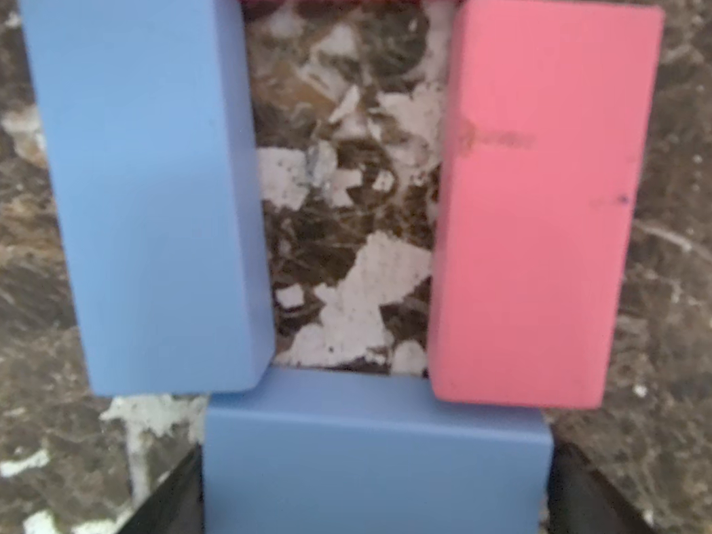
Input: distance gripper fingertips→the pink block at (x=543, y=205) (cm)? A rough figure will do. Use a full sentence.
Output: The Euclidean distance from the gripper fingertips to the pink block at (x=543, y=205) is 6 cm.
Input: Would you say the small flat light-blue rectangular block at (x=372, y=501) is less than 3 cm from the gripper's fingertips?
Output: yes
